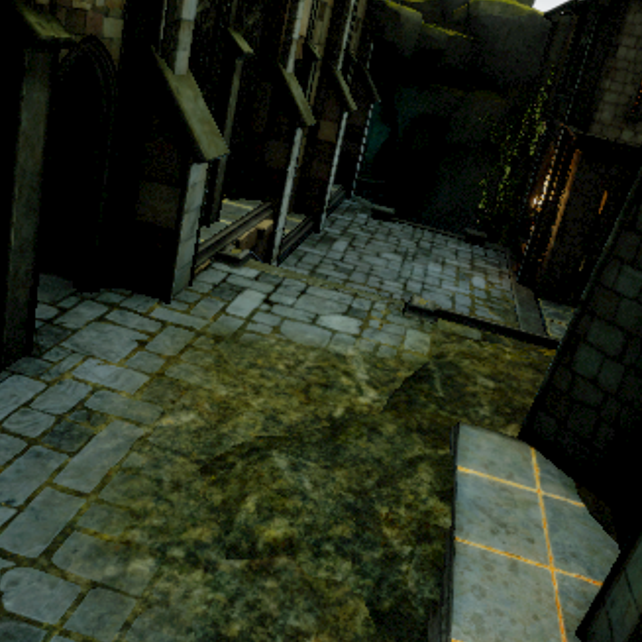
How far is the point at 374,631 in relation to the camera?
5.71 meters

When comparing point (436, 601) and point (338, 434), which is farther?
point (338, 434)

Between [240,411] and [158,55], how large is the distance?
5.16 meters

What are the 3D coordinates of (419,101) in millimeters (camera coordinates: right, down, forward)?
(4965, -11083, 29824)

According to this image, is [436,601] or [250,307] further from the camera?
[250,307]

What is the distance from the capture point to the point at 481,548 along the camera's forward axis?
6333 millimetres

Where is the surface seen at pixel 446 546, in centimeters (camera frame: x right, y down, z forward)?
(124, 211, 646)

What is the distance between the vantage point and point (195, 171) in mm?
9667

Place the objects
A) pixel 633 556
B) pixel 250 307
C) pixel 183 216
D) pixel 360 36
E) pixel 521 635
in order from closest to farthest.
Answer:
1. pixel 633 556
2. pixel 521 635
3. pixel 183 216
4. pixel 250 307
5. pixel 360 36

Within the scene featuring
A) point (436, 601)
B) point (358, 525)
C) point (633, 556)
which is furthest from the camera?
point (358, 525)

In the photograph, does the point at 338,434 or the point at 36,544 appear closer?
the point at 36,544

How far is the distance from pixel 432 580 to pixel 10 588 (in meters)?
3.50

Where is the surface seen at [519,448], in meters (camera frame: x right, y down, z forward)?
(2.47, 1.50, 7.96)

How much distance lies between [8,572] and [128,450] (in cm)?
170

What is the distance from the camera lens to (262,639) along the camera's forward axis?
5.46 metres

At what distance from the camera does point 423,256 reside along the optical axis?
22.0 meters

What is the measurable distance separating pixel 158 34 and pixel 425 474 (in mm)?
6915

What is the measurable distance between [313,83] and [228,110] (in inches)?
316

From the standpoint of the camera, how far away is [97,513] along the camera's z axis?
6271mm

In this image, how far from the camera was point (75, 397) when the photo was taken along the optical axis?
7726 mm

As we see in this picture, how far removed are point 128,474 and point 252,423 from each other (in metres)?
1.61

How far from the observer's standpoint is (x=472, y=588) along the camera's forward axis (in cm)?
589

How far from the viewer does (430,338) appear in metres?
11.0
